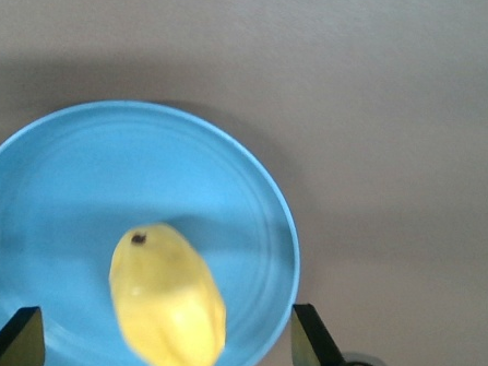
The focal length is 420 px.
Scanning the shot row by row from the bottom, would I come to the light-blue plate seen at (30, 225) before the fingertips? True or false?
False.
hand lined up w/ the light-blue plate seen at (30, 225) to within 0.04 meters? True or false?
False.
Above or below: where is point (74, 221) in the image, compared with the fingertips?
Above.
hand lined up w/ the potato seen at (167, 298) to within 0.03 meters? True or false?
True.
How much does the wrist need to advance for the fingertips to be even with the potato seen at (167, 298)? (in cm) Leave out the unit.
4.6
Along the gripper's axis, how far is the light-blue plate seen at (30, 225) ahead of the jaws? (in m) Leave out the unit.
0.094
